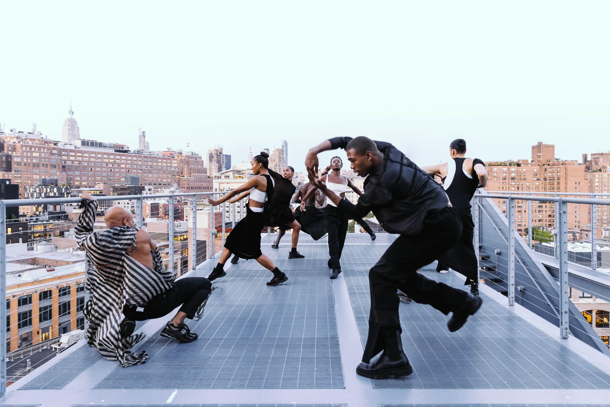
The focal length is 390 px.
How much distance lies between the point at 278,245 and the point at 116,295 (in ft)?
21.3

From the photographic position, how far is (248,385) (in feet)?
8.60

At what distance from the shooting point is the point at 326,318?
13.4 feet

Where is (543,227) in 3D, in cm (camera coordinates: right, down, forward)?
(365, 36, 605)

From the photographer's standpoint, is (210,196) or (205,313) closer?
(205,313)

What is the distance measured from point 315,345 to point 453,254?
2.23 m

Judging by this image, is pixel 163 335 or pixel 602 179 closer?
pixel 163 335

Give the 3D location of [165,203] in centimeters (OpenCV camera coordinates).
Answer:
(-193, 0, 548)

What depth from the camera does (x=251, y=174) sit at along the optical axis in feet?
20.1

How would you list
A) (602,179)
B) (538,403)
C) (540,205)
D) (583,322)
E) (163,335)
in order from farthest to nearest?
(602,179) > (540,205) > (583,322) > (163,335) > (538,403)

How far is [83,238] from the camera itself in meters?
3.07

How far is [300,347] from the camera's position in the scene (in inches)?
129

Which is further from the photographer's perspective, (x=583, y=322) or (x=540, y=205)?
(x=540, y=205)

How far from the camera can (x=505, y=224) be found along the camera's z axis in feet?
26.3

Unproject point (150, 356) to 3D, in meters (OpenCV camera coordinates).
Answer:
(-1.23, 1.21, 3.14)

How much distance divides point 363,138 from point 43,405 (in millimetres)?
2616

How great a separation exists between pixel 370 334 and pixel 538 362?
1306mm

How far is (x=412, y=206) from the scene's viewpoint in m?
2.65

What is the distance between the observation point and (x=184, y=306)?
11.1ft

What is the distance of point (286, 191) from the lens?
6066 millimetres

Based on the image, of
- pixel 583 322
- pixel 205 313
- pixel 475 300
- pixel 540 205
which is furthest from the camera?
pixel 540 205

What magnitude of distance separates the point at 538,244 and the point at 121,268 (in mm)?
8276

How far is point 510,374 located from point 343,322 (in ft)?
5.19
